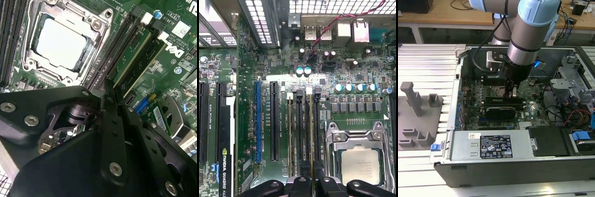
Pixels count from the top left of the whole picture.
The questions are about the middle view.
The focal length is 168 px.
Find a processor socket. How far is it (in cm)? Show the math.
Location: (361, 159)
Opposite edges: (325, 157), (389, 156)
Size in the image = √((389 − 325)² + (157 − 156)²) = 64 px
True size ≈ 7.6 cm
Distance = focal length × true size / size in the image = 168 × 7.6 / 64 = 19.9 cm
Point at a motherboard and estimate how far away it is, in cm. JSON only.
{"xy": [272, 63], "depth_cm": 20.3}
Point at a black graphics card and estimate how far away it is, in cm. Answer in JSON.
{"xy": [227, 170], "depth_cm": 12.2}
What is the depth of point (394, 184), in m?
0.192
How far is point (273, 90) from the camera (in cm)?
19.6
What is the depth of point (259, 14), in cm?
13.7
